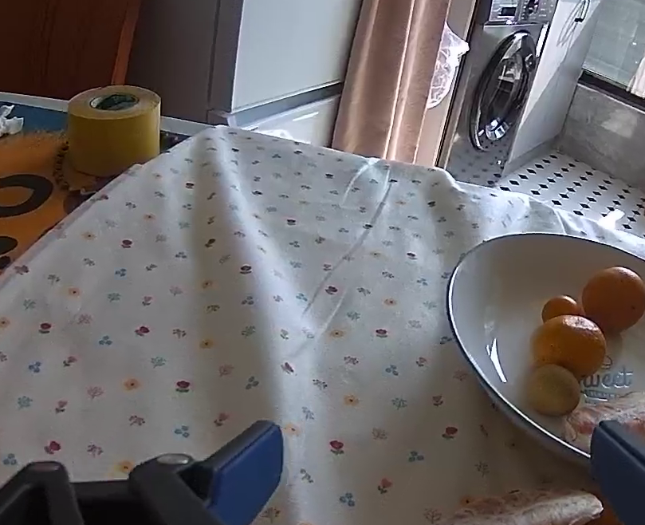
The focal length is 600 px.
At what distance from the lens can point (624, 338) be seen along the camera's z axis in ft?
1.14

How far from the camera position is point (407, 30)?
3.822ft

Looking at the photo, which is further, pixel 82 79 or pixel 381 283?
pixel 82 79

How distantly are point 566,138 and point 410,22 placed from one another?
6.020 ft

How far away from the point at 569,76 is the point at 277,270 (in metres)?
2.48

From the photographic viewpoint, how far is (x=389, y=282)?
37.9 cm

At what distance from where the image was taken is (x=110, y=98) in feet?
1.56

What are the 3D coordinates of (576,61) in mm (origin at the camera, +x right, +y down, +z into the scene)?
(1110, -929, 2389)

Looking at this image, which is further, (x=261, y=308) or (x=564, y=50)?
(x=564, y=50)

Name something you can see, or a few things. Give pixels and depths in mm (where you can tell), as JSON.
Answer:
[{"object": "peeled pink pomelo segment", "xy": [630, 420]}, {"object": "yellow tape roll", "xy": [113, 130], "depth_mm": 437}, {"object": "tiny orange fruit", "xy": [562, 309]}, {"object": "white flower-print tablecloth", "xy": [191, 315], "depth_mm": 328}]

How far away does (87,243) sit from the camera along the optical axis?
1.174 feet

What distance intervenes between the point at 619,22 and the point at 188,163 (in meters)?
2.69

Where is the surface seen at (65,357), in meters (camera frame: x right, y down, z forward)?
(-0.136, 0.047, 0.288)

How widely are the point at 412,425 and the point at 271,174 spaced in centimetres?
26.8

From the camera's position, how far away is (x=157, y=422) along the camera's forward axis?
264mm

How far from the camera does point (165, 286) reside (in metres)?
0.34

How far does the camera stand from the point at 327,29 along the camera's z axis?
3.585ft

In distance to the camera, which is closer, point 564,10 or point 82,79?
point 82,79
